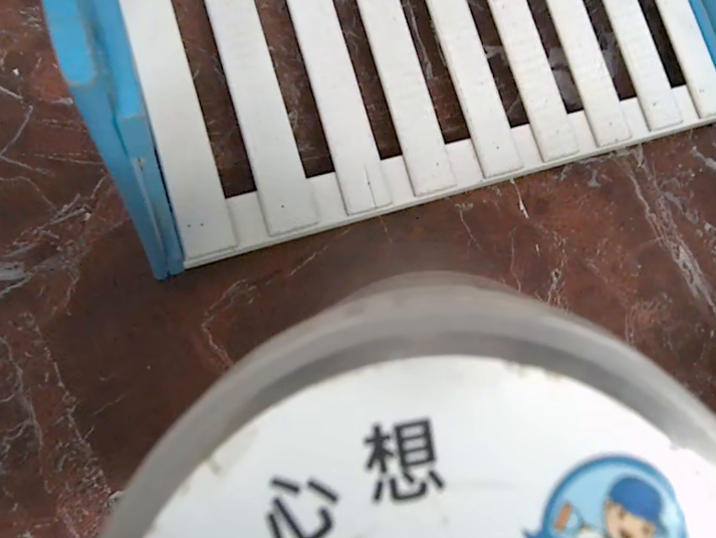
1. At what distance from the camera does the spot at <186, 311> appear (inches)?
approximately 11.0 inches
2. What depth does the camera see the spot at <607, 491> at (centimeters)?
approximately 7.0 centimeters
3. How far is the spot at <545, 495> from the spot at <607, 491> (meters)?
approximately 0.007 meters
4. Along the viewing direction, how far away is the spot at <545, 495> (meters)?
approximately 0.070 meters
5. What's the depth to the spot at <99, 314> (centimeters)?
approximately 27.3 centimeters
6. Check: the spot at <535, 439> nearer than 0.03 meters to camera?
nope
